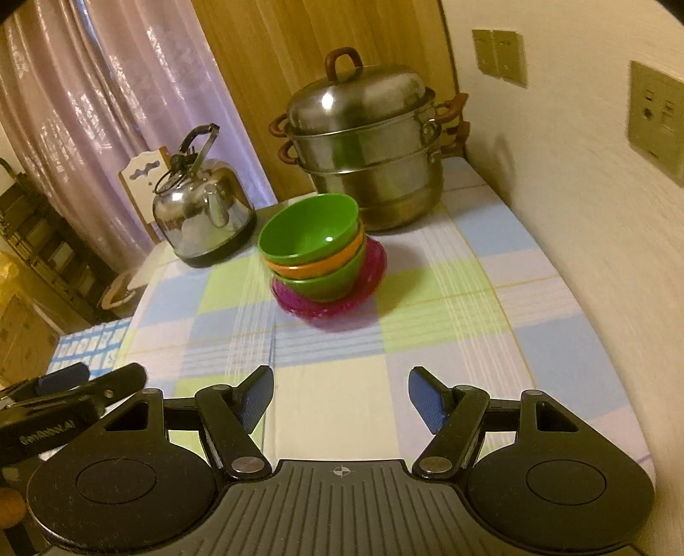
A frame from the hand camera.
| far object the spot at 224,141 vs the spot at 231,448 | spot at 224,141 |
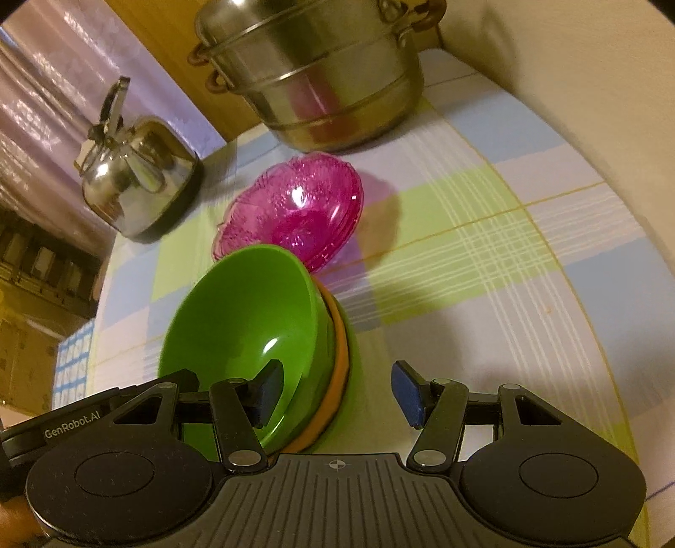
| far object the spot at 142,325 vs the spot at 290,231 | spot at 142,325 |
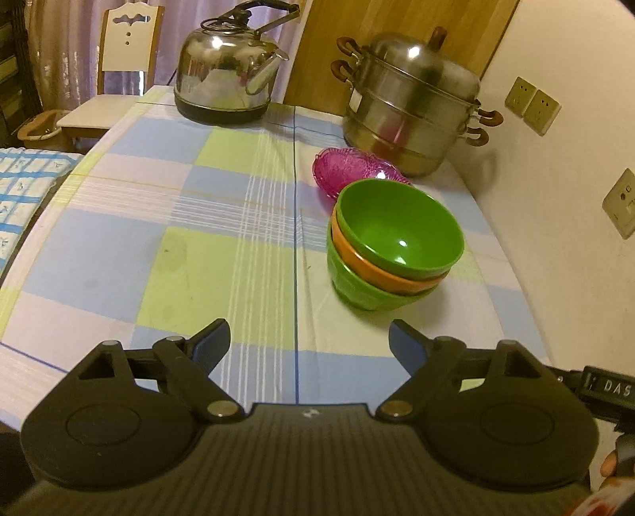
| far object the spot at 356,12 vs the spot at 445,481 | spot at 356,12 |
